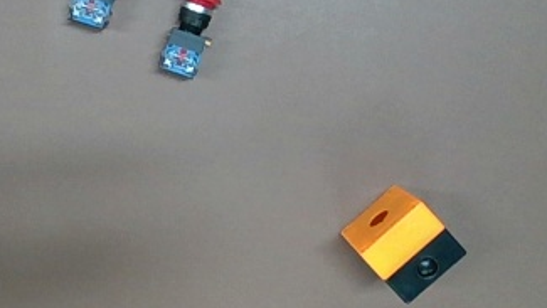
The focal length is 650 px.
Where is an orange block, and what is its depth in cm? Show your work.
Pixel: (398, 224)
Opposite edges: (362, 257), (423, 203)
Apparent size = sqrt((423 - 362)^2 + (257 - 203)^2) = 81 px
Actual size: about 7.0 cm
Depth = focal length * actual size / apparent size = 650 * 7.0 / 81 = 56.2 cm
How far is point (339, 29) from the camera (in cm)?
62.0
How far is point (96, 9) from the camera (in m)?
0.589
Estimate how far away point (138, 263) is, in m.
0.655
